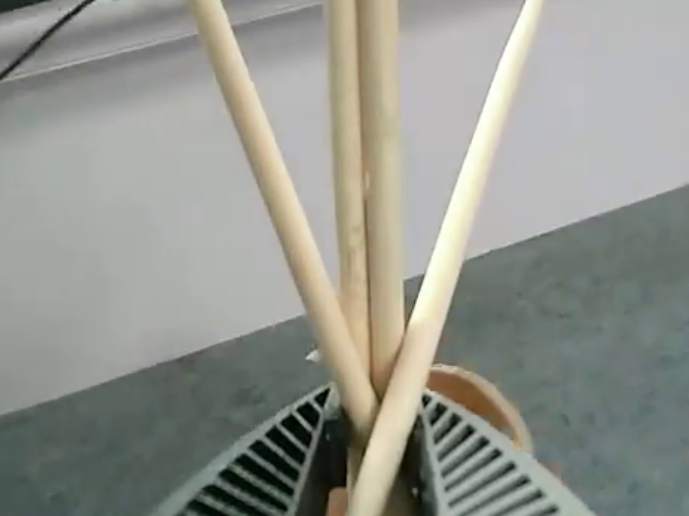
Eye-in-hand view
Prompt: please estimate depth for the pale wall at 662,89
Response: Looks like 59.3 centimeters.

Prompt: what is the distance from camera to pixel 87,292 minus the distance to pixel 463,464
Response: 42.0 centimeters more distance.

Prompt: In three-dimensional space, how far apart are the pale wall at 662,89 and pixel 463,464?
Response: approx 58.5 centimeters

